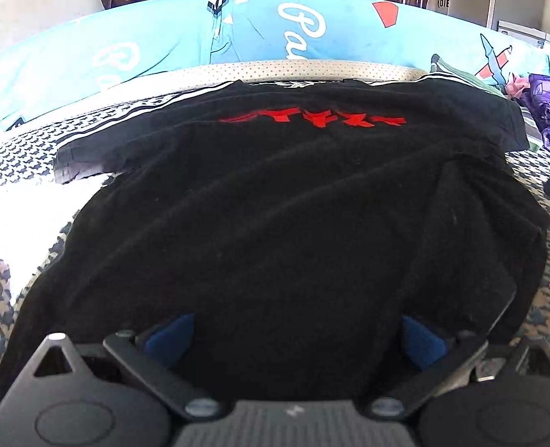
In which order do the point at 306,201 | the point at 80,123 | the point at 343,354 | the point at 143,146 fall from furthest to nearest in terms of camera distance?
the point at 80,123
the point at 143,146
the point at 306,201
the point at 343,354

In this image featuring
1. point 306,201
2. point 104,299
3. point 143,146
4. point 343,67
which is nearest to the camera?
point 104,299

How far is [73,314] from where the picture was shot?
0.14 metres

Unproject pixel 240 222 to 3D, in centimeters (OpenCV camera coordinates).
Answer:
(-2.2, -0.1, 20.1)

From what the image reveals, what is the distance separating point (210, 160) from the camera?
0.864 feet

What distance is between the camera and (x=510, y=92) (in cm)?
52.8

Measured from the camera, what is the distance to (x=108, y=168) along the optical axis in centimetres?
26.3

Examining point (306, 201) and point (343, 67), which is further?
point (343, 67)

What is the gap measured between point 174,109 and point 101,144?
10.2cm

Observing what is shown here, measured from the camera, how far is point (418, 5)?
2721 millimetres

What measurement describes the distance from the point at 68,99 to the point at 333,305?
0.52m

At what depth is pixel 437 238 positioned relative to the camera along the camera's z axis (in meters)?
0.17

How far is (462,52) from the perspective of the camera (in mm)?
510

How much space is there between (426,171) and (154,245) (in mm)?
216

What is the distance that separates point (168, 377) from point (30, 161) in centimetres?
39.2

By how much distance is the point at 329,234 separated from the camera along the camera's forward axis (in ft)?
0.63

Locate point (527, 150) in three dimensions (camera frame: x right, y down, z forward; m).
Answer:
(0.354, -0.111, 0.328)

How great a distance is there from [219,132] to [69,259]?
0.18m

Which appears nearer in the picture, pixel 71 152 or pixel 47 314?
pixel 47 314

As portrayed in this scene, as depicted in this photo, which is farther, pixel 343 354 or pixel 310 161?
pixel 310 161

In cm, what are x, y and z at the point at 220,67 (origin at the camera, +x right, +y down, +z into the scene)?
(-8.9, -24.7, 44.8)

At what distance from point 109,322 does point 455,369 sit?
15.3 cm

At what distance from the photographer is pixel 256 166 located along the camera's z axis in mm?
248
